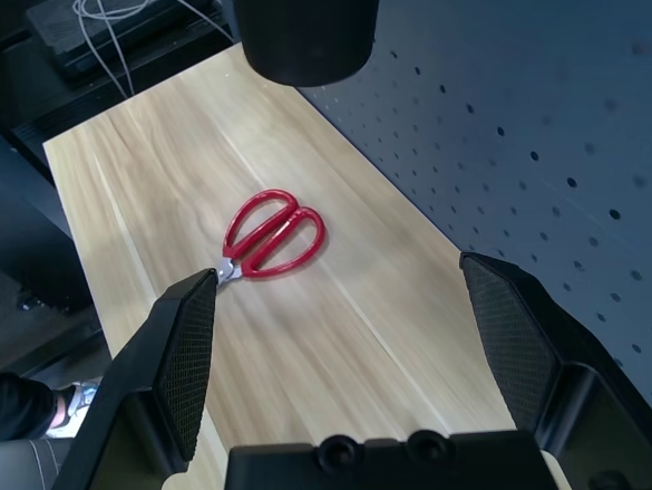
Prompt: Roughly how far is the spot at 2,316 from the red-handled scissors near 269,236 in the actual scene?
A: 111.5 cm
B: 56.3 cm
C: 220.6 cm
D: 436.5 cm
Response: A

Prompt: Work out how far the red-handled scissors near 269,236 is from the camera's viewpoint.
A: 40.4 cm
B: 28.3 cm
C: 82.3 cm
D: 57.6 cm
Response: A

Prompt: Give the depth of the spot at 430,68 relative to the camera.
A: 52.5 cm
B: 102.9 cm
C: 13.6 cm
D: 26.7 cm
Response: D

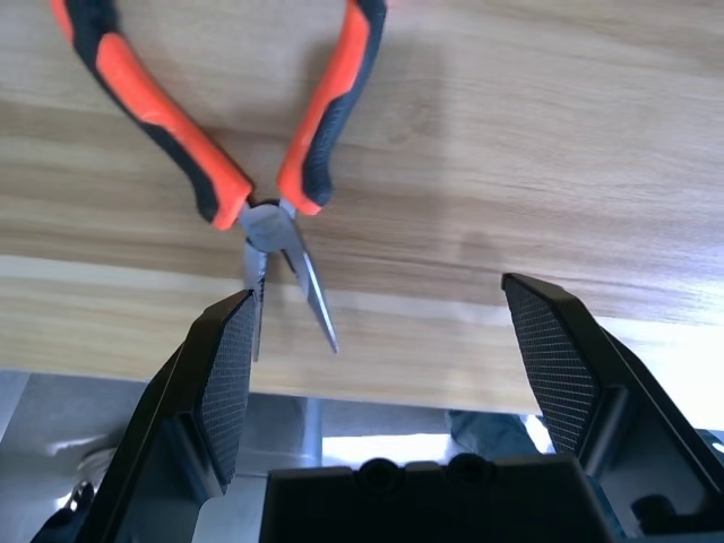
Prompt: Roughly how far is the spot at 83,26 from the spot at 587,221 in the actual scene?
A: 10.2 cm
B: 18.6 cm
C: 34.1 cm
D: 62.4 cm
Response: B

Prompt: Work out how far the spot at 646,401 is from the camera's viewpoint.
A: 7.8 cm
B: 16.3 cm
Response: A

Prompt: Give the depth of the spot at 508,252 relative to the camera.
A: 68.3 cm
B: 28.3 cm
C: 18.2 cm
D: 43.9 cm
Response: C

